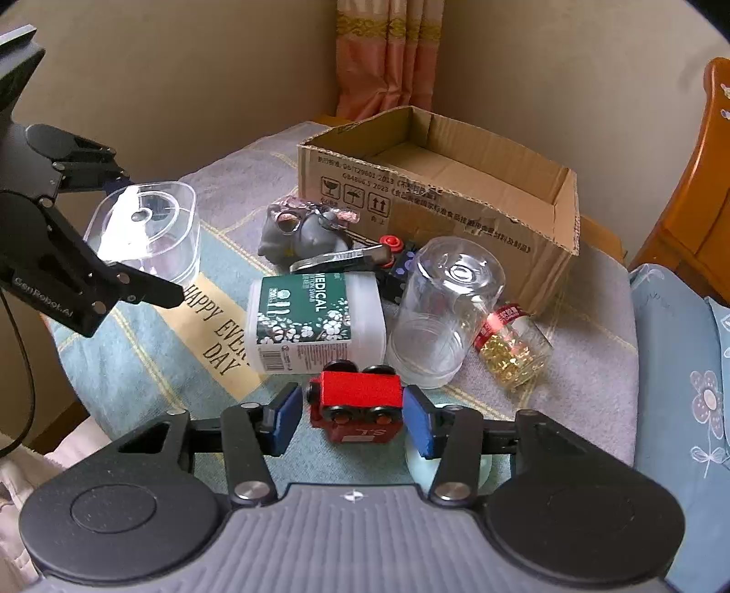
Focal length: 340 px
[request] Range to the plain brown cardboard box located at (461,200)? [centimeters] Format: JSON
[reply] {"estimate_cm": 23.3}
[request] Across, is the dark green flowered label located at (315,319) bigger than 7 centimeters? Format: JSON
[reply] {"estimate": false}
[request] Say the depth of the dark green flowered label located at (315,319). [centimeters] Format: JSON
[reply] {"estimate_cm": 19.7}
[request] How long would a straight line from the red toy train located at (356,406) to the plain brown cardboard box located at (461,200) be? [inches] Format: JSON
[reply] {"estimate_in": 6.7}
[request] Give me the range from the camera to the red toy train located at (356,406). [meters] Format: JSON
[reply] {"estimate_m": 0.146}
